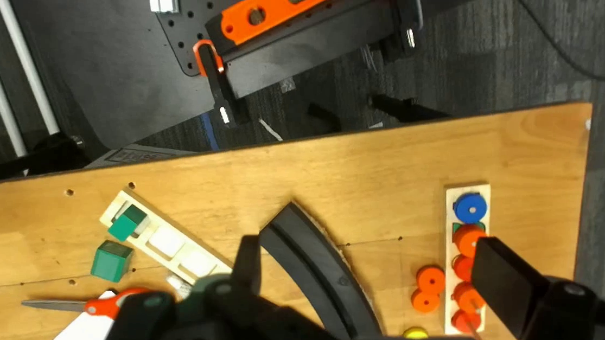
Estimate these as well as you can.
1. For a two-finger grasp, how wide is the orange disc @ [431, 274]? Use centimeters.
3.6 centimeters.
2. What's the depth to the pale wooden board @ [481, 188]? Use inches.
19.2 inches.
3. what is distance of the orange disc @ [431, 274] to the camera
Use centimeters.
52.3 centimeters.
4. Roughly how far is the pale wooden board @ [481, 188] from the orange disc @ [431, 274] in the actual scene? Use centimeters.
12.7 centimeters.
